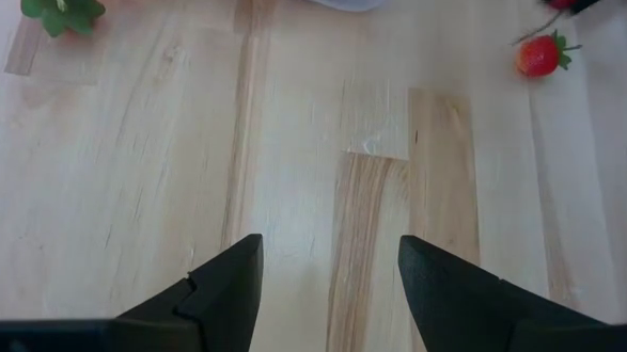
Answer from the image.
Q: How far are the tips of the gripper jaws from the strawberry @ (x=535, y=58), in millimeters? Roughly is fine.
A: approximately 213 millimetres
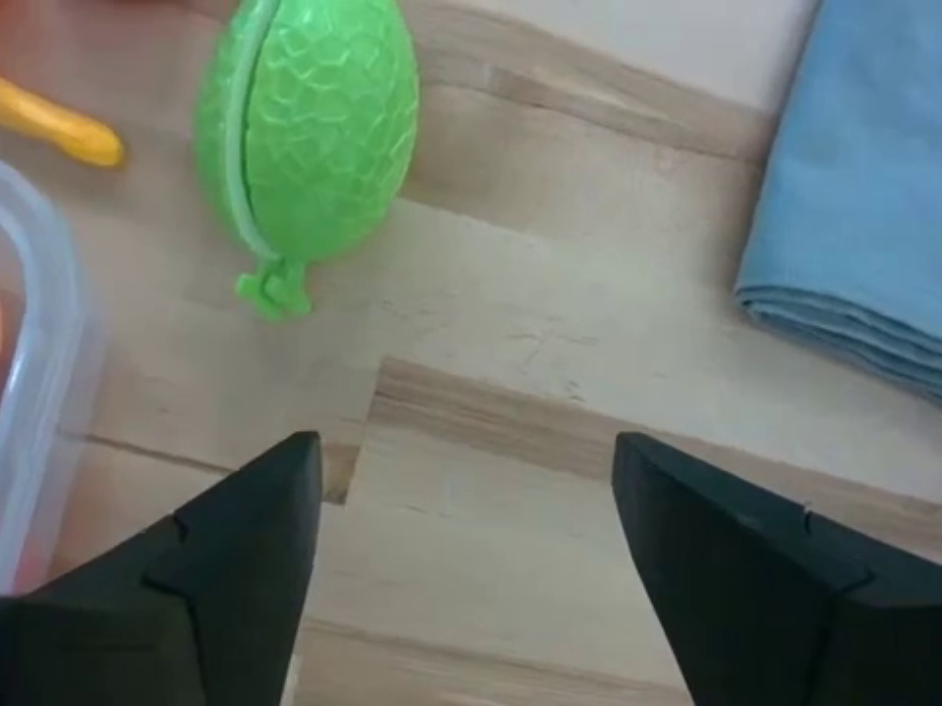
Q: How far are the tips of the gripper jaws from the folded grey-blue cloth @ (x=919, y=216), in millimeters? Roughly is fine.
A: approximately 162 millimetres
